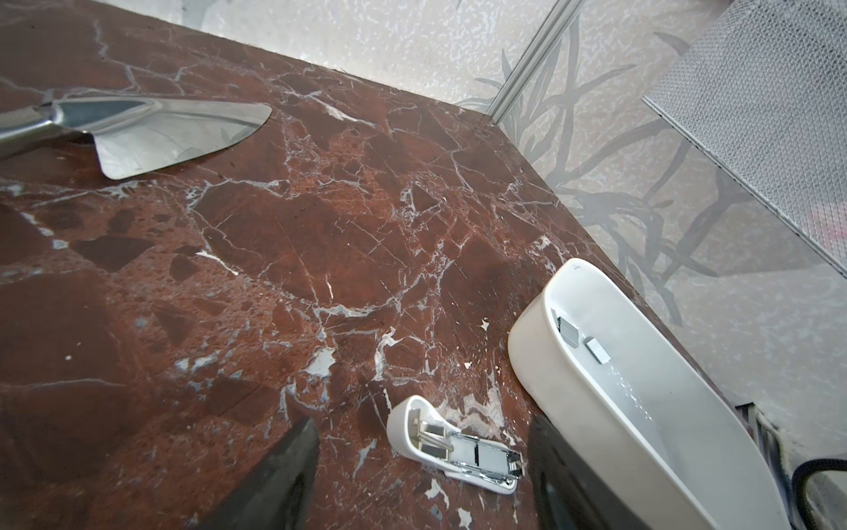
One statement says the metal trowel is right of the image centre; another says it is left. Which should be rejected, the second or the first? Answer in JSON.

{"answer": "the first"}

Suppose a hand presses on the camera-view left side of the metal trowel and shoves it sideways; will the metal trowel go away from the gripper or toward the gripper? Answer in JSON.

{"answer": "toward the gripper"}

